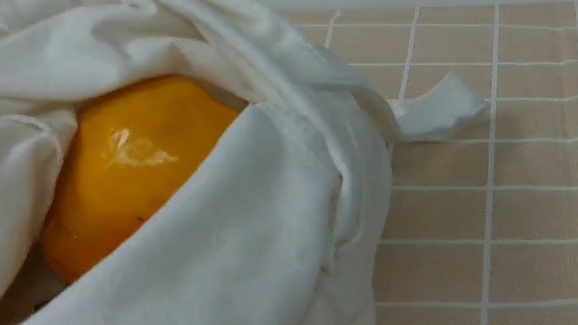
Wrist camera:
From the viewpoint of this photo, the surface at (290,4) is 25.2 inches away.
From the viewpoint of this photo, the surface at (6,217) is 13.8 inches away.
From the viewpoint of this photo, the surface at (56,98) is 14.8 inches away.
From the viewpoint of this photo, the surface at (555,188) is 17.1 inches away.
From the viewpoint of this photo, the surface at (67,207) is 14.5 inches away.
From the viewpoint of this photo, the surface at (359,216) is 11.3 inches away.
